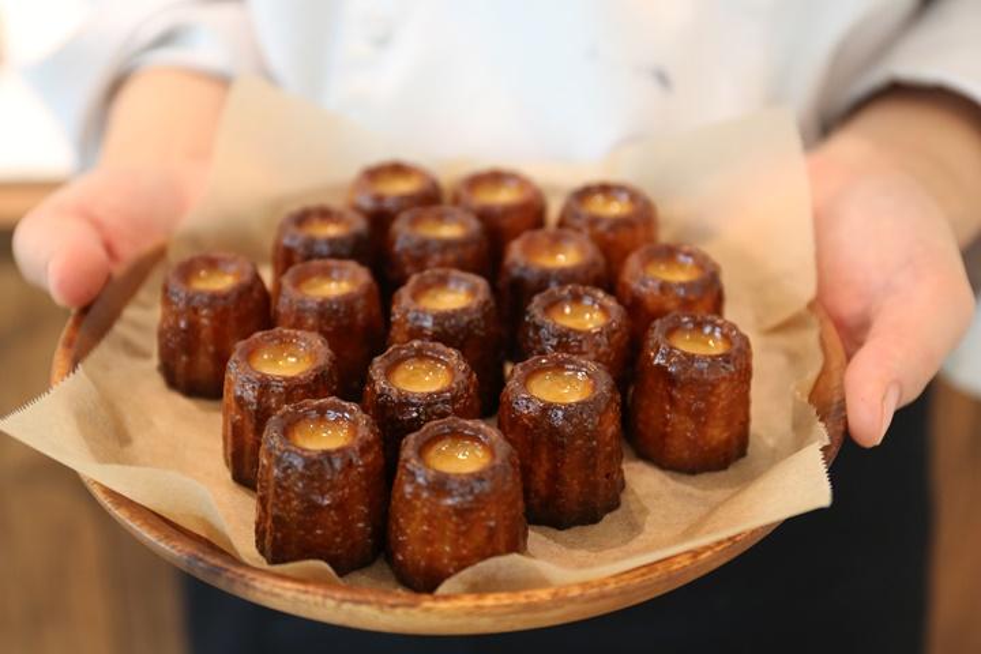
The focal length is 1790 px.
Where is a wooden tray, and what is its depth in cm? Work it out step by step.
Location: (405, 601)
Endpoints: (100, 503), (770, 530)
Size in pixels = √((770 - 100)² + (530 - 503)²) = 671 px
Physical size ≈ 24.1 cm
Distance = focal length · physical size / size in pixels = 1790 · 24.1 / 671 = 64.3 cm
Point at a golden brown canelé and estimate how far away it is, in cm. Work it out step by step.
Location: (454, 502)
Endpoints: (420, 590), (484, 423)
Size in pixels = √((484 - 420)² + (590 - 423)²) = 179 px
Physical size ≈ 6.7 cm
Distance = focal length · physical size / size in pixels = 1790 · 6.7 / 179 = 67.0 cm
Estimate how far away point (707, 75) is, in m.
0.907
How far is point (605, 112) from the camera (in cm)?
90.4
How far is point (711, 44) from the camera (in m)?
0.899
